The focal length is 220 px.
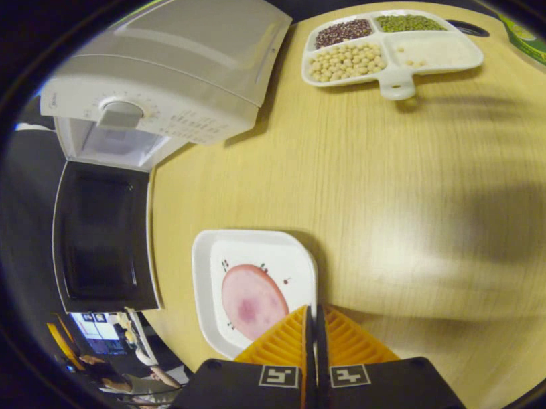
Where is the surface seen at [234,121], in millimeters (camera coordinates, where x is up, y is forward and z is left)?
(82, 174, 35)

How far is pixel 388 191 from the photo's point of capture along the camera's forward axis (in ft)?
0.38

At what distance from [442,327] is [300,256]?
0.11 meters

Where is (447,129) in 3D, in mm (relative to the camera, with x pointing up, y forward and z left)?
(56, 90, -100)

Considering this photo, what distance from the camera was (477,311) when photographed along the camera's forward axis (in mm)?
64

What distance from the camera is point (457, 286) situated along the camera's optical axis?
78mm

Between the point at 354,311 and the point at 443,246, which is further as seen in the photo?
the point at 354,311

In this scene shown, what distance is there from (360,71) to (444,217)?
0.13 metres

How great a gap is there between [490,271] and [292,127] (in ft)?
0.62

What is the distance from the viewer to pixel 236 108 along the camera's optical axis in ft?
0.56

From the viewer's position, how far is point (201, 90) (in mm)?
145

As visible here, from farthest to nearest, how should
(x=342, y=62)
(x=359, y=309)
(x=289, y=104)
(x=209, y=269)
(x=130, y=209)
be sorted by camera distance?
(x=130, y=209), (x=209, y=269), (x=289, y=104), (x=342, y=62), (x=359, y=309)

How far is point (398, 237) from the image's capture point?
0.355ft

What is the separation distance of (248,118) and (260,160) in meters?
0.05

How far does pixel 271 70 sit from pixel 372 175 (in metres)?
0.18

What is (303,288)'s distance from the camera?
14.3 centimetres

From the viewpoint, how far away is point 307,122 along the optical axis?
165 millimetres

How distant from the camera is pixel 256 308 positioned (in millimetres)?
162

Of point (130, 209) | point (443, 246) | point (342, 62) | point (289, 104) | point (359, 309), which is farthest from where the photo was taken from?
point (130, 209)

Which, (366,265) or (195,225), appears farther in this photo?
(195,225)

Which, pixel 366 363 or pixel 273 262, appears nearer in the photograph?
pixel 366 363

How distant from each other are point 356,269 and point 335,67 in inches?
7.15

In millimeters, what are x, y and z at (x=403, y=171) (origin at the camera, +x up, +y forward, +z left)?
(25, 110, -77)
